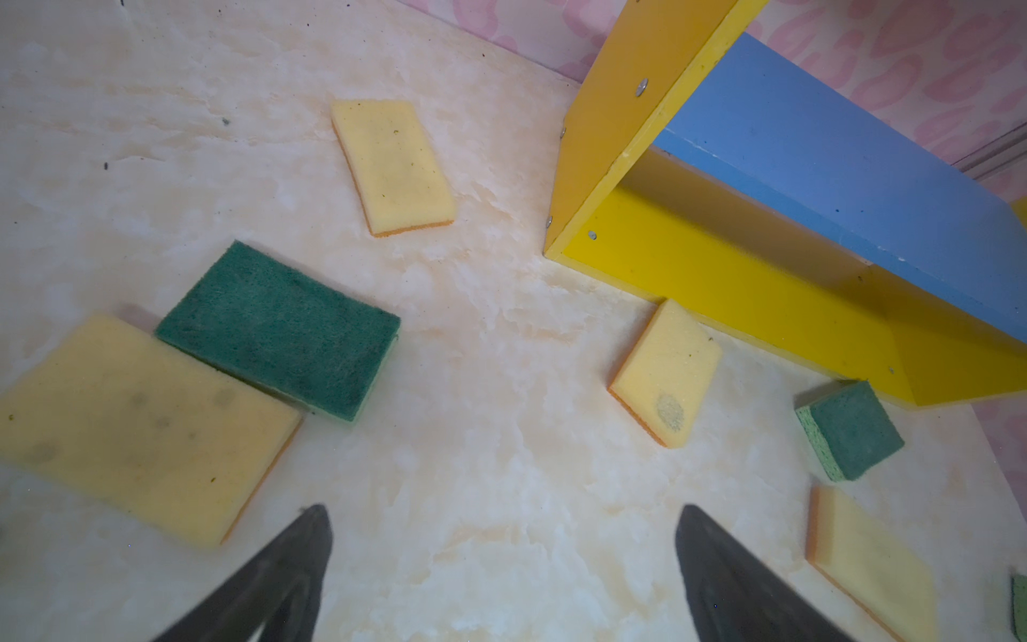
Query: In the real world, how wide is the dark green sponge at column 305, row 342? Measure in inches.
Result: 2.7 in or so.
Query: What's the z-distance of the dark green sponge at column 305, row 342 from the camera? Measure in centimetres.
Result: Somewhere near 22.0 cm.
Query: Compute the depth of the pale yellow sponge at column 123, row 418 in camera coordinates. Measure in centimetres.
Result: I'd say 17.8 cm.
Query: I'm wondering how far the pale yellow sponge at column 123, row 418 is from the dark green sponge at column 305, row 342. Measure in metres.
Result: The distance is about 0.086 m.
